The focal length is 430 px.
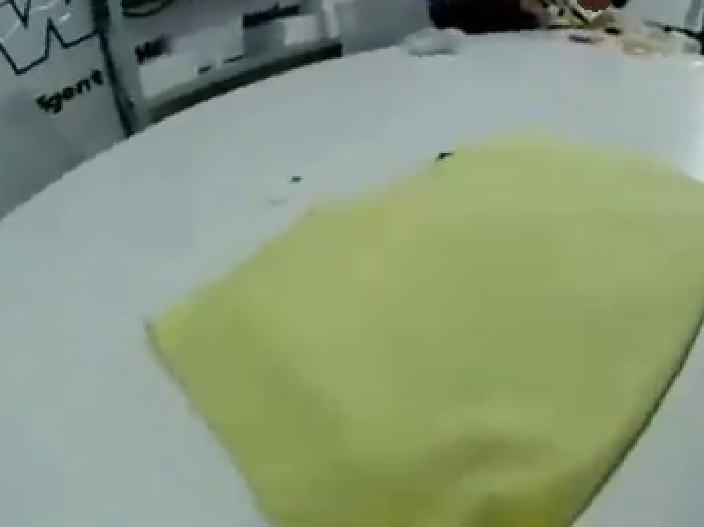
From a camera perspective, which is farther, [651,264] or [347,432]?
[651,264]

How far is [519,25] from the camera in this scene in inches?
52.76

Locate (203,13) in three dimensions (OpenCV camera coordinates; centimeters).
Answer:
(-91.2, -147.4, 211.3)

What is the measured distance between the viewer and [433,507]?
11.1 centimetres

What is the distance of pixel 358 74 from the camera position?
732mm

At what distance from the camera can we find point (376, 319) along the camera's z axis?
189 mm

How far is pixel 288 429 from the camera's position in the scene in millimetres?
151

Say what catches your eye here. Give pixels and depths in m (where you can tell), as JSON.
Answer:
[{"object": "pale yellow garment", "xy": [443, 309], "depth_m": 0.186}, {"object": "round white table", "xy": [56, 472]}]

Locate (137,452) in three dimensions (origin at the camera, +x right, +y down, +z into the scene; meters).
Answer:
(-0.098, 0.076, 0.161)

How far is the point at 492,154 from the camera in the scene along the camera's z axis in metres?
0.33

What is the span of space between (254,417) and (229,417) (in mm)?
12

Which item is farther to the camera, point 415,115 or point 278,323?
point 415,115

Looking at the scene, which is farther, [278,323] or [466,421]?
[278,323]

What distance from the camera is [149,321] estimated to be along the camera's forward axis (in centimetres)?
23.0

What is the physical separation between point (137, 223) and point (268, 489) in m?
0.31

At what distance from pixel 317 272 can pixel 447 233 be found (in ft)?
0.25

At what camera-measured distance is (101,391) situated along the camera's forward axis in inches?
7.75

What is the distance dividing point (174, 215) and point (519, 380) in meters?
0.31
